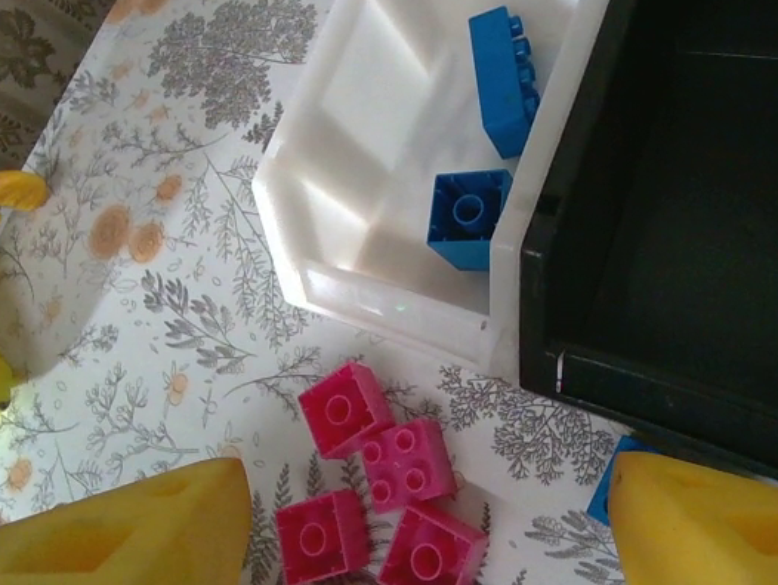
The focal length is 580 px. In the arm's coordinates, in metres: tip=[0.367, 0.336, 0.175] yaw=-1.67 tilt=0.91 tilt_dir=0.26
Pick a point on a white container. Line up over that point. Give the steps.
White container: pixel (380, 117)
Going straight down, the gripper lands at: (591, 492)
Offset right in the image: about -0.072 m
Offset up in the image: about 0.173 m
Image right, in the arm's axes = (cos(yaw), sin(yaw)) = (cos(-1.67), sin(-1.67)) = (-0.099, -0.995)
Image up, in the arm's axes = (-sin(yaw), cos(yaw)) = (0.995, -0.099)
Move = offset right * image right + offset up * image up = -0.072 * (-0.099, -0.995) + 0.173 * (0.995, -0.099) = (0.179, 0.055) m
Goal = tip + move = (0.367, 0.336) + (0.179, 0.055) = (0.546, 0.391) m
Length of the move = sqrt(0.179^2 + 0.055^2) = 0.187 m
Lined up already (within 0.02 m)? 0.187 >= 0.02, so no
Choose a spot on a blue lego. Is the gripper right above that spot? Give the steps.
Blue lego: pixel (509, 98)
Going straight down, the gripper lands at: (591, 492)
Offset right in the image: about -0.008 m
Offset up in the image: about 0.163 m
Image right, in the arm's axes = (cos(yaw), sin(yaw)) = (cos(-1.67), sin(-1.67)) = (-0.099, -0.995)
Image up, in the arm's axes = (-sin(yaw), cos(yaw)) = (0.995, -0.099)
Move = offset right * image right + offset up * image up = -0.008 * (-0.099, -0.995) + 0.163 * (0.995, -0.099) = (0.163, -0.008) m
Goal = tip + move = (0.367, 0.336) + (0.163, -0.008) = (0.530, 0.328) m
Length of the move = sqrt(0.163^2 + (-0.008)^2) = 0.163 m
Lined up (within 0.02 m)? 0.163 >= 0.02, so no
